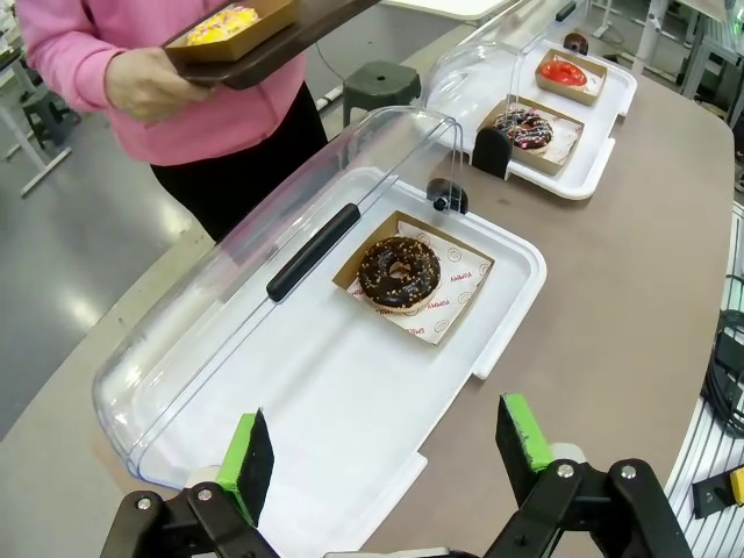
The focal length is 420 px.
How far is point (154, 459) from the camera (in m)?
0.263
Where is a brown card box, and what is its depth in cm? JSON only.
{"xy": [536, 162], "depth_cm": 56.2}
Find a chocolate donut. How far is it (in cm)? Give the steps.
Position in the image: (399, 270)
Edge pixels: (358, 274), (440, 274)
Size in the image = 440 - 358 = 82 px
Real size ≈ 9.3 cm
Depth = focal length · real size / size in the image = 420 · 9.3 / 82 = 47.6 cm
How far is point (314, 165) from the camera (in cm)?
37.0
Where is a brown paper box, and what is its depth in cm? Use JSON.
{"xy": [595, 69], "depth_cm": 70.2}
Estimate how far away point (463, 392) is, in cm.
43.0
